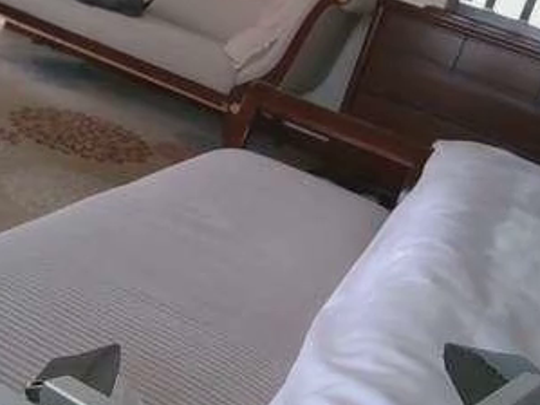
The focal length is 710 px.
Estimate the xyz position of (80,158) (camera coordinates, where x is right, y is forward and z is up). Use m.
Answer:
(-0.684, 2.542, 0.160)

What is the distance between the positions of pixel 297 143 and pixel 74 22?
1199 millimetres

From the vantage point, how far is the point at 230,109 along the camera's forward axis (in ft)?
9.94

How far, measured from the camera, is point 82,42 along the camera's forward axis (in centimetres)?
313.2

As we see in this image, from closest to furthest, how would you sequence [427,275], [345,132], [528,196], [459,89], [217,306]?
[427,275], [217,306], [528,196], [345,132], [459,89]

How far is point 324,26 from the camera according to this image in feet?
9.58

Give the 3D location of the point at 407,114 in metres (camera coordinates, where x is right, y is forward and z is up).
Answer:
(0.582, 3.054, 0.374)

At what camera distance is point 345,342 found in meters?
0.63

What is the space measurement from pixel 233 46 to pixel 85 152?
95.9 cm

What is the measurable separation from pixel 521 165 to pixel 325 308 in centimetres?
81.1

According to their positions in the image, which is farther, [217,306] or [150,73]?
[150,73]

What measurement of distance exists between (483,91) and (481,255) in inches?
85.41

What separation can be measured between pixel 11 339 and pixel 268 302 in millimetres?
369

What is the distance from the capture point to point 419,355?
58.0 cm

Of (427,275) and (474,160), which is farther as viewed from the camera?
(474,160)

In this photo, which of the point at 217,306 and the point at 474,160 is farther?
the point at 474,160

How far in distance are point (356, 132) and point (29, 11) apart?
211.7 cm

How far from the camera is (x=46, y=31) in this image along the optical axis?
3177 mm

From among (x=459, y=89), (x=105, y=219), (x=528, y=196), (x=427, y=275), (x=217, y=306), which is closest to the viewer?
(x=427, y=275)

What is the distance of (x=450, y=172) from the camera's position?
53.94 inches

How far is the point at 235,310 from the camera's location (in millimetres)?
924

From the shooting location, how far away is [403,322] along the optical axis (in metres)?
0.64

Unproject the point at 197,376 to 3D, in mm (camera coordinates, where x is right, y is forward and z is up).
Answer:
(-78, 761, -186)
